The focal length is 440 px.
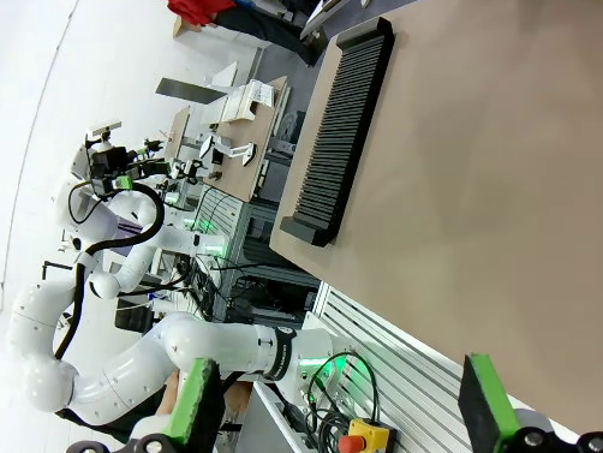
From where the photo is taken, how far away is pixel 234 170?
7.253 ft

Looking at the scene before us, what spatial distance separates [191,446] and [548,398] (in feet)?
1.35

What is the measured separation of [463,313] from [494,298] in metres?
0.05

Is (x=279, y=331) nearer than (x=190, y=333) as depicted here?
No

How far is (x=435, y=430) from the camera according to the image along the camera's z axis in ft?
2.20

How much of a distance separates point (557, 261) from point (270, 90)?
1725 millimetres

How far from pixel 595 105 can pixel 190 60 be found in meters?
5.25

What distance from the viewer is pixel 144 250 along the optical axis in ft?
6.16

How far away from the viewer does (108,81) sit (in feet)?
15.16

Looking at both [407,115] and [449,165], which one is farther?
[407,115]

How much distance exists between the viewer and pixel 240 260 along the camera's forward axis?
2041 mm

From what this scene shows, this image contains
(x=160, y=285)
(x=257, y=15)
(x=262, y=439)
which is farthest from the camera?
(x=257, y=15)

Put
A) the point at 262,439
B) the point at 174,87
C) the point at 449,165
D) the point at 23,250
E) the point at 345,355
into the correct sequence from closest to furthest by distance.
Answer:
the point at 449,165, the point at 345,355, the point at 262,439, the point at 174,87, the point at 23,250

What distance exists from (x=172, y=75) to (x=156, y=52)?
1.161 ft

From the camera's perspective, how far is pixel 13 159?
4308 mm

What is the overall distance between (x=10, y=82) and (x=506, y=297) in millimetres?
5458

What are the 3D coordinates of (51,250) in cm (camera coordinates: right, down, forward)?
(-310.8, 26.9, 473.1)

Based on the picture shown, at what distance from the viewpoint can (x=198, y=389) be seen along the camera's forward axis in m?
0.12

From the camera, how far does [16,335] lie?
2.450 feet

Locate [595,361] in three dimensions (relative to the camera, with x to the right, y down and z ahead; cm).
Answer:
(28.5, 13.0, 33.7)

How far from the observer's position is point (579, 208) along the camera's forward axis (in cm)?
39.4

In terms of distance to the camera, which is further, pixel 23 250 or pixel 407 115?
pixel 23 250

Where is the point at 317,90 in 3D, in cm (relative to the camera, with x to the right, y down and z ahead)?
(3.9, -35.0, 107.7)
